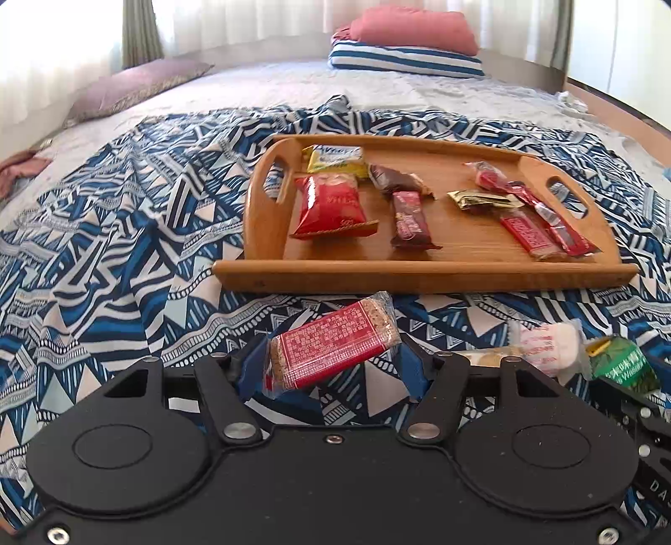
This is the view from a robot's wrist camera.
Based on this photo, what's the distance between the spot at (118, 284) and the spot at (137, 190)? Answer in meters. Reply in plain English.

I'd say 0.174 metres.

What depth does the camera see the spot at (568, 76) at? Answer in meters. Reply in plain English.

Somewhere near 1.049 metres.

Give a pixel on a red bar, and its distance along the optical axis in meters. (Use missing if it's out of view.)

(331, 346), 0.143 metres

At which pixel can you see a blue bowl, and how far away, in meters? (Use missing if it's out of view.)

missing

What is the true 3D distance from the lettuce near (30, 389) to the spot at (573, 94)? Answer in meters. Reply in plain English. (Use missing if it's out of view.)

missing

